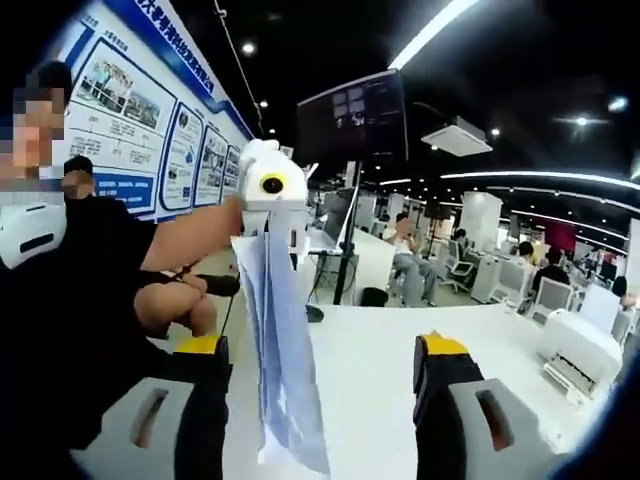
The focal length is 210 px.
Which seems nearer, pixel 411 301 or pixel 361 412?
pixel 361 412

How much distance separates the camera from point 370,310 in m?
0.64

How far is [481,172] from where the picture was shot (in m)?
3.42

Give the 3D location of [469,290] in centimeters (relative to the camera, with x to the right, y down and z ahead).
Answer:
(262.0, 82.6, 297.0)

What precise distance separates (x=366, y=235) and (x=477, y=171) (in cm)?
330.7

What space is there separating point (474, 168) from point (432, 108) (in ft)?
7.63

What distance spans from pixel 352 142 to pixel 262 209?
65.6 cm

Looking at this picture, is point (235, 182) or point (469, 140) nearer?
point (469, 140)

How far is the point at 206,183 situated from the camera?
2.56m

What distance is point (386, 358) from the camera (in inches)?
15.87

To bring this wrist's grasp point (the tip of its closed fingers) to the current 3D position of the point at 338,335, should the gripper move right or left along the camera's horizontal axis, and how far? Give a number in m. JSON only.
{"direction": "right", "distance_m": 0.033}

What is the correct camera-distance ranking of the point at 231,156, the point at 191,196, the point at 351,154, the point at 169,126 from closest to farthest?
1. the point at 351,154
2. the point at 169,126
3. the point at 191,196
4. the point at 231,156

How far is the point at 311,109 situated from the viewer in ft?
2.85

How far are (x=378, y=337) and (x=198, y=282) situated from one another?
79.6cm

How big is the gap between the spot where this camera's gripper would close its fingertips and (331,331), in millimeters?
401

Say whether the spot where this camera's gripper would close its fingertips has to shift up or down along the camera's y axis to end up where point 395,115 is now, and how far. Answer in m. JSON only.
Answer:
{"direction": "up", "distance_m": 0.487}

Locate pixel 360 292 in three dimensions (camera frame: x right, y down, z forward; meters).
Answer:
(0.401, 0.489, 2.045)

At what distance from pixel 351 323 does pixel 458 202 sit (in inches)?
223.90

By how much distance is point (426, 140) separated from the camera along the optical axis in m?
2.83

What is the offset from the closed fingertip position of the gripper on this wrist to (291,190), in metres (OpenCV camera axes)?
(-0.043, -0.114, 0.100)

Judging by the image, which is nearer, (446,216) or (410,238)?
(410,238)

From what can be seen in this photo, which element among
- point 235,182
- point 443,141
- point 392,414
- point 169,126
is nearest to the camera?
point 392,414

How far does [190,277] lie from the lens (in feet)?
2.68

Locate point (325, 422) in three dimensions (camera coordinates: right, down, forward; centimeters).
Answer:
(0.8, 26.5, 22.9)

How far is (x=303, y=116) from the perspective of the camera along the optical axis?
3.030ft

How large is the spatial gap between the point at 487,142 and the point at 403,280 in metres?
2.47

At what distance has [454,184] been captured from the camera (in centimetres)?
466.2
